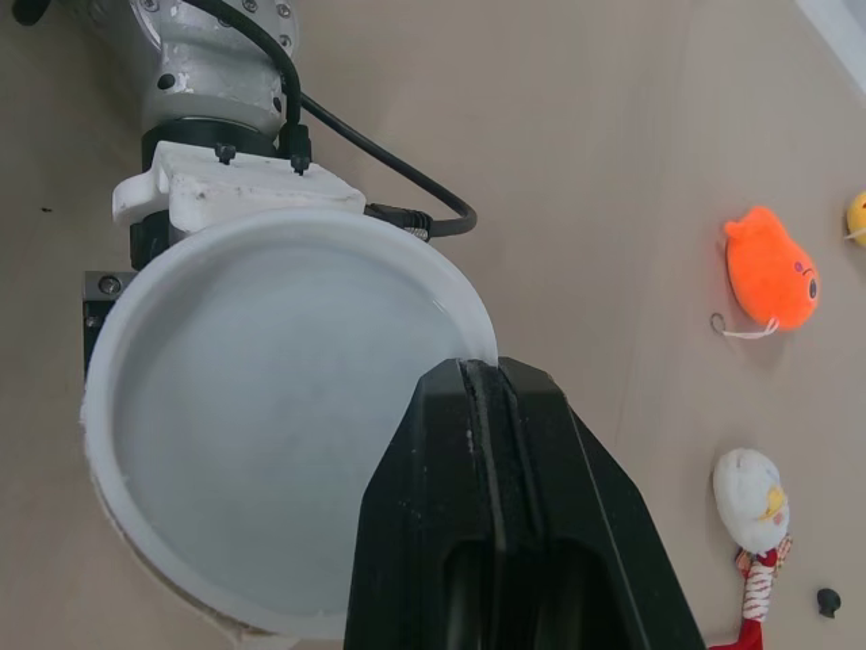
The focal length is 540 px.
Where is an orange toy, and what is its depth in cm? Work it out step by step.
Location: (774, 276)
Edges: (741, 221), (800, 325)
Apparent span = √((800 − 741)² + (325 − 221)²) = 120 px
Real span ≈ 9.1 cm
Distance = focal length × real span ÷ apparent span = 540 × 9.1 ÷ 120 = 41.0 cm
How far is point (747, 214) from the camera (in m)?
0.444
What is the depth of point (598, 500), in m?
0.061
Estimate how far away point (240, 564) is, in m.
0.087
